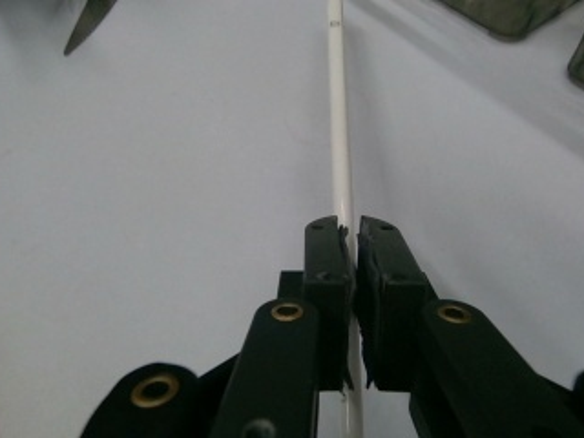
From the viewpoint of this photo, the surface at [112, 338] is 0.145 meters away.
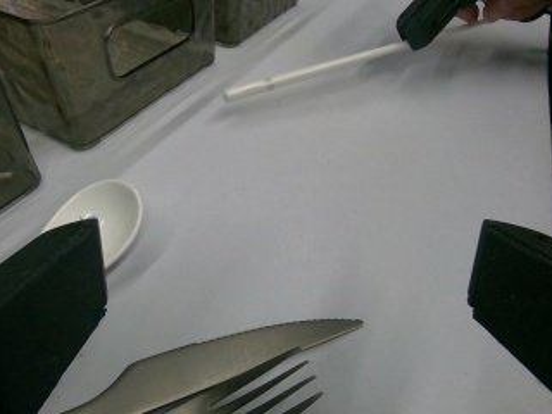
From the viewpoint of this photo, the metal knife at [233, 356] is 0.149 meters away.
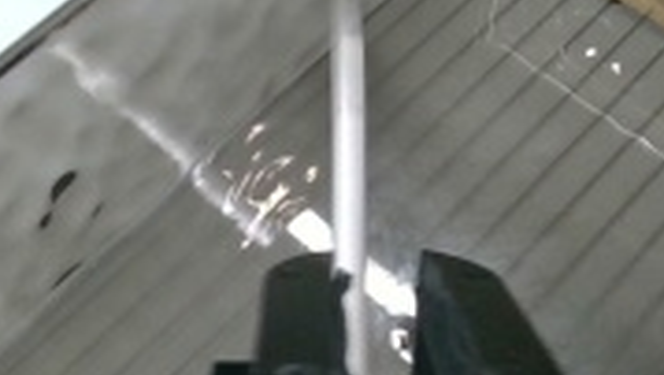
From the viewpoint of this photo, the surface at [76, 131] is 0.174 meters away.
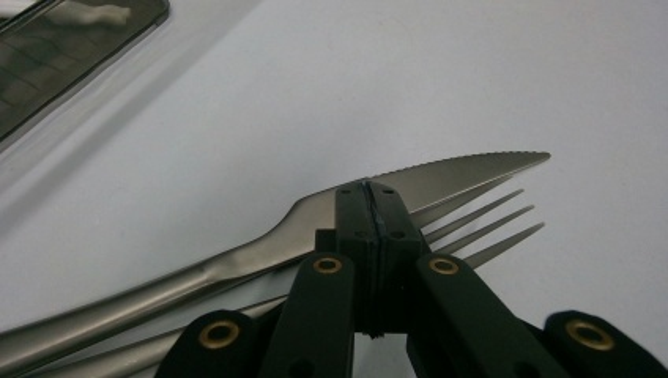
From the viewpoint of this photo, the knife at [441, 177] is 0.127 meters away.
